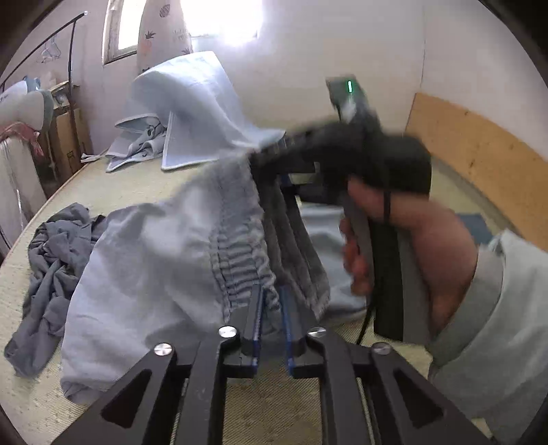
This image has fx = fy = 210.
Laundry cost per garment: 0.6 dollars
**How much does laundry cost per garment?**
Laundry costs 0.6 dollars per garment.

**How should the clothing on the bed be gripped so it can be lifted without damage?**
Pinch the fabric gently, without yanking.

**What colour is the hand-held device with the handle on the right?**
The device is black.

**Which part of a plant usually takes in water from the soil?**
The roots usually take in water from the soil.

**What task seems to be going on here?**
Handling or folding clothes on a bed.

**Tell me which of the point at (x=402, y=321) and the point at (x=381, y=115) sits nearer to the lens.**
the point at (x=402, y=321)

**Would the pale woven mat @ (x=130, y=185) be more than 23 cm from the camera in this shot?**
yes

